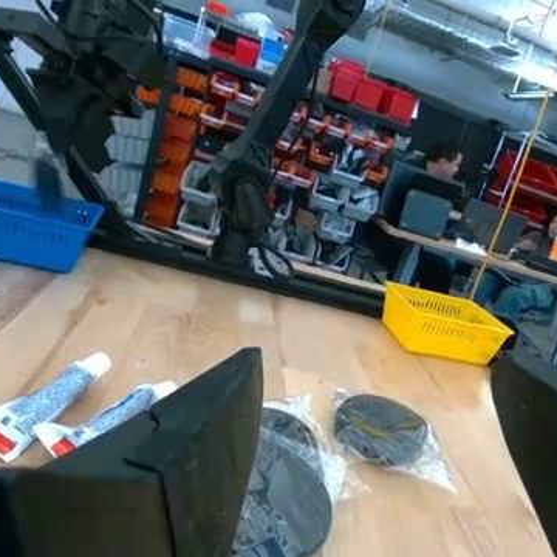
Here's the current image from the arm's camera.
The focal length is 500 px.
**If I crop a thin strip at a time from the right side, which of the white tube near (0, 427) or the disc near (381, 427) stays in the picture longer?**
The white tube

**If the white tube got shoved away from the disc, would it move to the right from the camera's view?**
No

